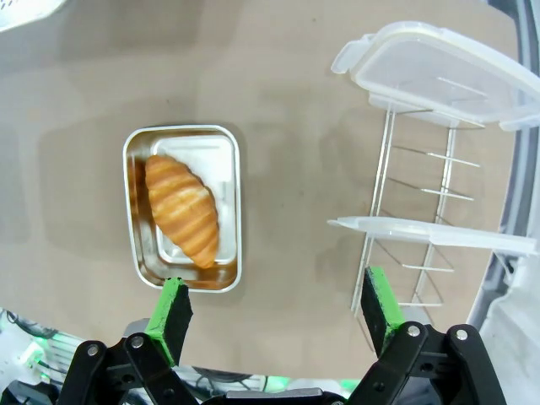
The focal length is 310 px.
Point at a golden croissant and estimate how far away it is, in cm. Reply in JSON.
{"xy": [182, 204], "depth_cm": 32.7}
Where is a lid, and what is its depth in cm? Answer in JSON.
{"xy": [415, 67], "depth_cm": 22.5}
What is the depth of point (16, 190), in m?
0.38
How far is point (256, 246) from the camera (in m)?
0.38
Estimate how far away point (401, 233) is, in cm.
21.6
